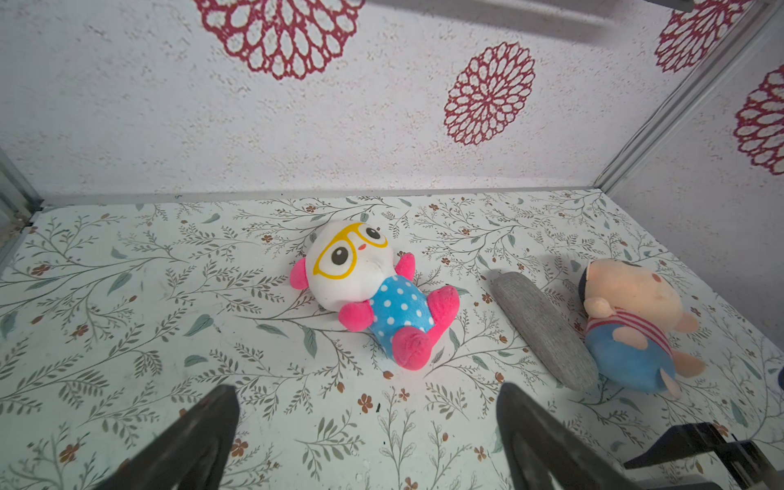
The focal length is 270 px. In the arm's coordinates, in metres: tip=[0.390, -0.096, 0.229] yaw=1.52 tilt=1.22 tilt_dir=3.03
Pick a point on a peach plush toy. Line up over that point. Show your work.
Peach plush toy: at (628, 321)
Going straight down, the gripper lands at: (336, 470)
Gap right in the picture ~ 0.354 m
Gap up in the picture ~ 0.139 m
Picture right, in the arm's axes = (cos(yaw), sin(yaw)) = (cos(1.52), sin(1.52)) = (0.051, 0.999)
Picture up, in the arm's axes = (-sin(yaw), cos(yaw)) = (-0.999, 0.051)
Move = gap right * picture right + gap up * picture up = 0.354 * (0.051, 0.999) + 0.139 * (-0.999, 0.051) = (-0.121, 0.361) m
Target = tip + move = (0.390, -0.096) + (-0.121, 0.361) = (0.269, 0.265) m
Length of the move = sqrt((-0.121)**2 + 0.361**2) = 0.381 m
Lined up already (within 0.02 m)? 0.381 >= 0.02, so no
